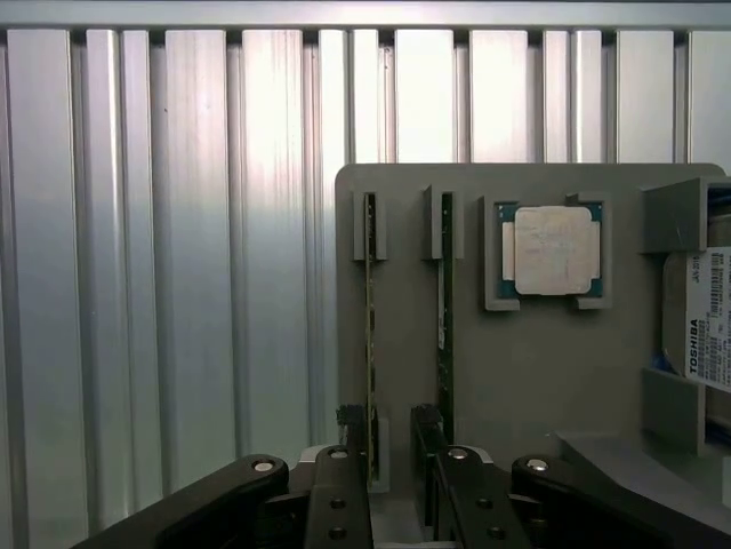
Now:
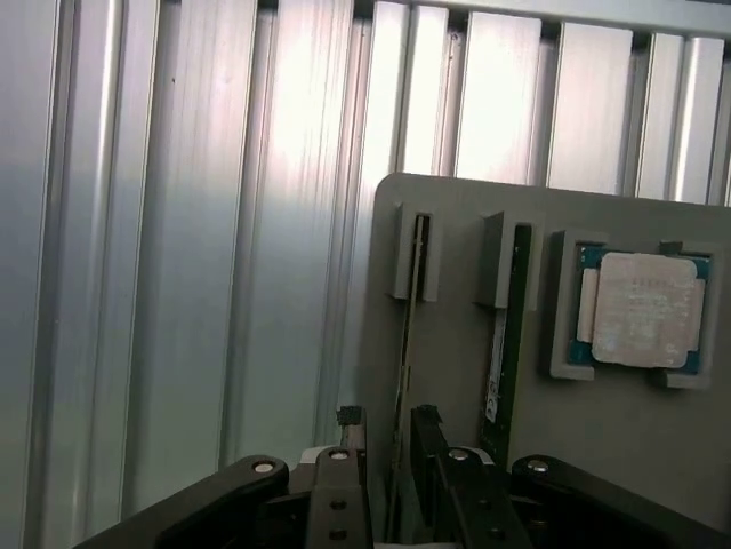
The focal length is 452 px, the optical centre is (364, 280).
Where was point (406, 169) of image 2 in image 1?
[357, 162]
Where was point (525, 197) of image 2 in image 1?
[450, 172]
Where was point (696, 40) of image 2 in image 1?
[578, 33]
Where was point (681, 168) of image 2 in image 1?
[578, 136]
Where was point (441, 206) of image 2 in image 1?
[383, 186]
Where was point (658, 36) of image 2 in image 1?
[548, 32]
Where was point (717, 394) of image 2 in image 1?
[623, 311]
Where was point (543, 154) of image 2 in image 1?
[466, 137]
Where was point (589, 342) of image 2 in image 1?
[513, 280]
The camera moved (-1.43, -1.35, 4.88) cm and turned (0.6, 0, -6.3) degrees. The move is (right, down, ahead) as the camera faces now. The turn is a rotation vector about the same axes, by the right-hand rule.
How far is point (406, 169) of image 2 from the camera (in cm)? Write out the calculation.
In image 1: (357, 162)
Lens distortion: small
Without the rotation = (357, 162) rotated by (-0.6, 0, 6.3) degrees = (370, 167)
Shift in x = 370 - 406 = -36 px
Pixels from centre = 370 - 364 = 6 px
Depth = (focal length · move right - pixels from centre · move ahead) / shift = (452 · (-1.43) - 6 · 4.88) / (-36) = (-646.36 - 29.28) / (-36) = -675.64 / (-36) = 18.8 cm
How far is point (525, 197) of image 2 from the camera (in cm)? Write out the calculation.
In image 1: (450, 172)
Lens distortion: small
Without the rotation = (450, 172) rotated by (-0.6, 0, 6.3) degrees = (461, 187)
Shift in x = 461 - 525 = -64 px
Pixels from centre = 461 - 364 = 97 px
Depth = (focal length · move right - pixels from centre · move ahead) / shift = (452 · (-1.43) - 97 · 4.88) / (-64) = (-646.36 - 473.36) / (-64) = -1119.72 / (-64) = 17.5 cm
